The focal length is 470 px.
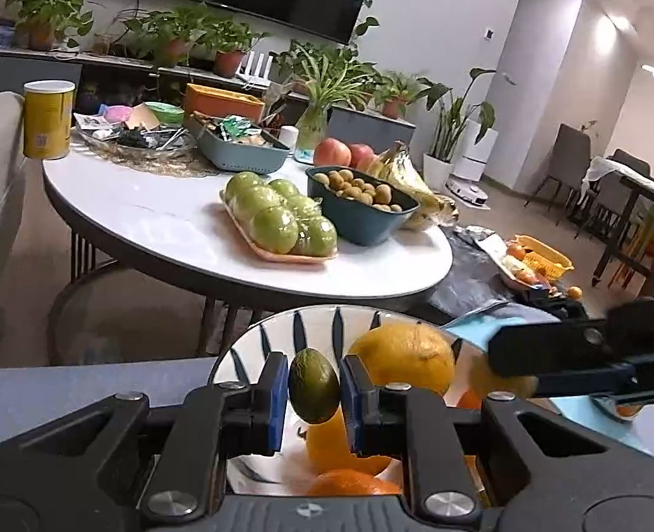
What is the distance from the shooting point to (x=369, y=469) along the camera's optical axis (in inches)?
6.71

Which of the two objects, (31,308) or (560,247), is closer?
(31,308)

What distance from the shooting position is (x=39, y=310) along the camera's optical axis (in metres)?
0.96

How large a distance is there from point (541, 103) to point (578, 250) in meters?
1.50

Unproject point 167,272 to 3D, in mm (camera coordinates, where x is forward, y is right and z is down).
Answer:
(532, -185, 9)

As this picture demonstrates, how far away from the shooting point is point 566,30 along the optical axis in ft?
12.29

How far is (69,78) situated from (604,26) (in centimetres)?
500.3

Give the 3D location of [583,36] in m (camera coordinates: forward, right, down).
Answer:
(3.852, 2.606, -2.277)

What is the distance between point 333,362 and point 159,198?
512mm

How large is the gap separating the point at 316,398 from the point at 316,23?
8.826 ft

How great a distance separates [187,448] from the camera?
7.7cm

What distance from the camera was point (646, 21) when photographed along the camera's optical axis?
3.95m

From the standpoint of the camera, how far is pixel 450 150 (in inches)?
129.97

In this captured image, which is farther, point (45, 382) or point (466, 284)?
point (466, 284)

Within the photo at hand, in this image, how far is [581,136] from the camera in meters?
3.83

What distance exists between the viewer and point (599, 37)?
4.00 m

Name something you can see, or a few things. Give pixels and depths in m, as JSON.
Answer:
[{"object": "big yellow citrus", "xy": [404, 357], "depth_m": 0.206}, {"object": "striped white bowl", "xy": [303, 331], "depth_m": 0.231}, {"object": "round white table", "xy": [158, 211], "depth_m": 0.621}, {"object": "small green oval fruit", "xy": [313, 385], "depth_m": 0.147}, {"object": "yellow can", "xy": [47, 119], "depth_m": 0.621}]
